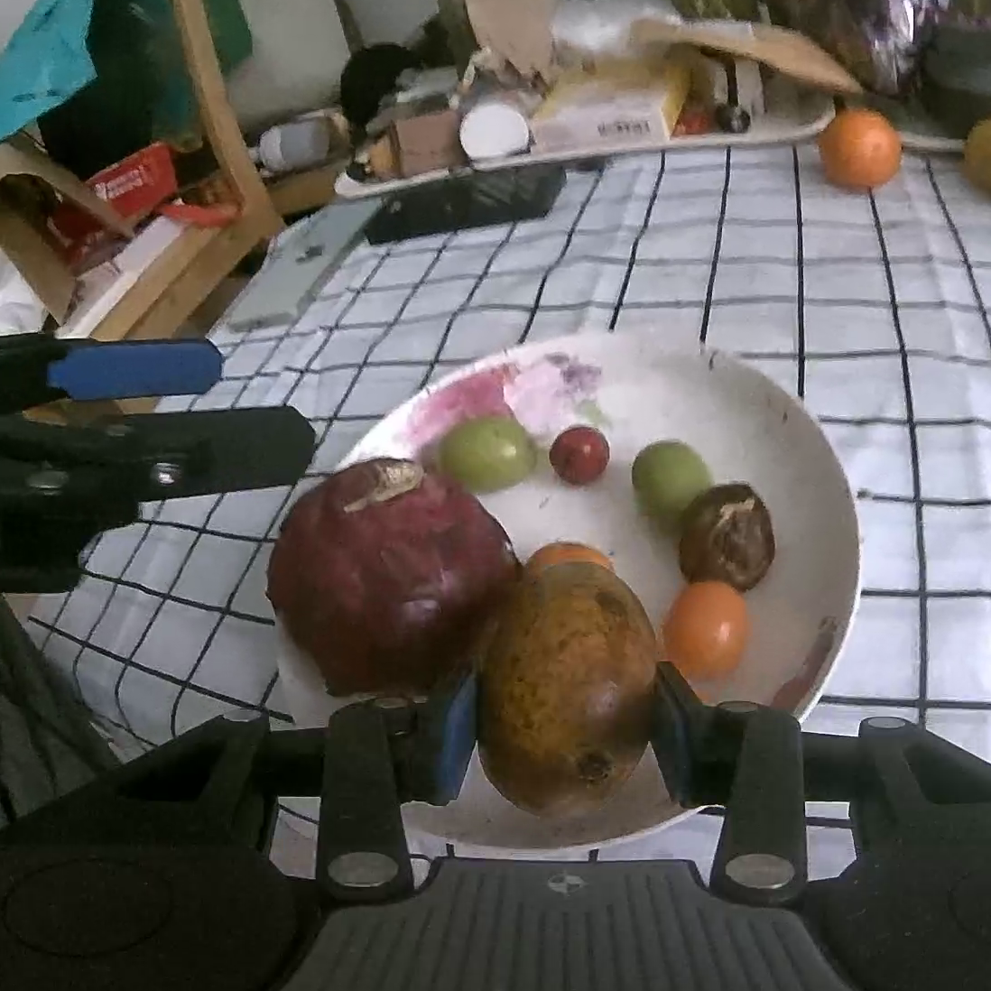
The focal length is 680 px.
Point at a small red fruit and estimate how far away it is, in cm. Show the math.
Location: (579, 455)
Endpoints: (554, 469), (607, 442)
Size in the image = sqrt((607 - 554)^2 + (469 - 442)^2) = 59 px
True size: about 2.3 cm
Depth = focal length * true size / size in the image = 680 * 2.3 / 59 = 26.5 cm
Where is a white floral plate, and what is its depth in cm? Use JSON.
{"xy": [754, 410], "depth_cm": 23.9}
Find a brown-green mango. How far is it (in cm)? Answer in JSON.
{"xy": [569, 685], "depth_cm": 12.3}
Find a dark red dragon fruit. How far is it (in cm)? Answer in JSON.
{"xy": [393, 572], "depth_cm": 17.8}
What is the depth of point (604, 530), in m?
0.248
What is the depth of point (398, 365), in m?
0.357
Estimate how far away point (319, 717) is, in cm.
19.9
